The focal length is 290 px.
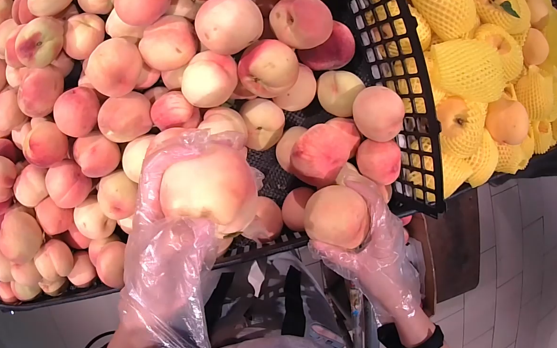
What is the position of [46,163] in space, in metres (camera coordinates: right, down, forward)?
(-0.297, -0.026, 0.291)

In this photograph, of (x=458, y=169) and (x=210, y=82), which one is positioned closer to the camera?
(x=210, y=82)

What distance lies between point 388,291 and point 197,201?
230 millimetres

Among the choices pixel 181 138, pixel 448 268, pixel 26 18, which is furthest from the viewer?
pixel 448 268

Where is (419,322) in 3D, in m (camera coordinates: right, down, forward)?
(0.174, 0.169, 0.286)

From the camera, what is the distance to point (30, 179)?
0.316 m

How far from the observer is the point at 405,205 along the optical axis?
411 millimetres

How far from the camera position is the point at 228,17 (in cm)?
26.5

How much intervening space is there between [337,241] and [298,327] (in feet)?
0.584

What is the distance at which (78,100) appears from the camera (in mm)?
288

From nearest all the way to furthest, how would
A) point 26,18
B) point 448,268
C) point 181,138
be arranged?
point 181,138
point 26,18
point 448,268

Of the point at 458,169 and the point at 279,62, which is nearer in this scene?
the point at 279,62

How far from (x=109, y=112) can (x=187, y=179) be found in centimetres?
21.1

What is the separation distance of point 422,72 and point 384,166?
0.434ft

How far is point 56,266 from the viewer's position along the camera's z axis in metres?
0.335

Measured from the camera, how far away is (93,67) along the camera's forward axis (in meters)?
0.264

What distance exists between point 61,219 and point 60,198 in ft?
0.141

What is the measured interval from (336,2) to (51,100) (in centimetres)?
41.9

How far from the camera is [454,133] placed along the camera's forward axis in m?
0.325

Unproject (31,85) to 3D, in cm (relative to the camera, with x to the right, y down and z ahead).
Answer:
(-30.8, -13.0, 26.2)

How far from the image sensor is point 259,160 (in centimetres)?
46.3

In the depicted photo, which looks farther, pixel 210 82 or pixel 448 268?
pixel 448 268

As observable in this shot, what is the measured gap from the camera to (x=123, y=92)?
0.989 feet
